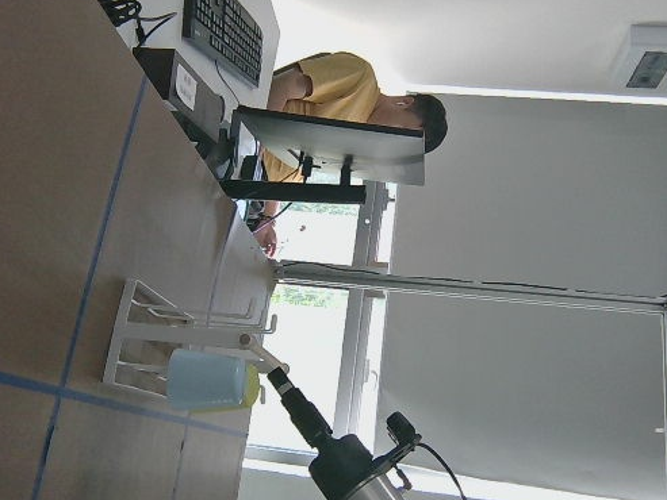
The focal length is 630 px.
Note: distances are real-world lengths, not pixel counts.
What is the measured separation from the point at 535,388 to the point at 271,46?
168.0 cm

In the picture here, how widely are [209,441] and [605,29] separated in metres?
2.156

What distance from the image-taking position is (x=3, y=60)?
21.59 inches

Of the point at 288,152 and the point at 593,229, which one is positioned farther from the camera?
the point at 593,229

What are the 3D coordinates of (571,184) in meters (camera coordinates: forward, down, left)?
(2.735, -0.285, -1.033)

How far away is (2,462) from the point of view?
0.586m

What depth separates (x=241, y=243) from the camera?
1253mm

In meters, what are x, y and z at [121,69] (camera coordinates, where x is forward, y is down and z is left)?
(0.746, -0.212, 0.249)

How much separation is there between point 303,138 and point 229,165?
0.837 ft

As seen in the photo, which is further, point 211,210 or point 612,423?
point 612,423

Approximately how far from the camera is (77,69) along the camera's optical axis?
660 mm

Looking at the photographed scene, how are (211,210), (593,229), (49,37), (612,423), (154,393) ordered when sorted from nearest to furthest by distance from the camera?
1. (49,37)
2. (154,393)
3. (211,210)
4. (612,423)
5. (593,229)

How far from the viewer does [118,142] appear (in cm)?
75.3

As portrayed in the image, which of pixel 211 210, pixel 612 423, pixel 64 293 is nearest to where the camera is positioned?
pixel 64 293

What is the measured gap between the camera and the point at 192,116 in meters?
1.060

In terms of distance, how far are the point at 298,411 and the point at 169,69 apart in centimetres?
55.0

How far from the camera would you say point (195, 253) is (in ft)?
3.360

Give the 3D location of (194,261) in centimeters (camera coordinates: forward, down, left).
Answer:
(102.0, 1.9, 22.6)

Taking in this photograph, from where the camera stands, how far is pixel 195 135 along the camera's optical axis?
44.22 inches

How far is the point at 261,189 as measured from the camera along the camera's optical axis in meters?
1.307

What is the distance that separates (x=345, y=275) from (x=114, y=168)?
2.814 feet

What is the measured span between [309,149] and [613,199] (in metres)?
1.920

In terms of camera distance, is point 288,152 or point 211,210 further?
point 288,152
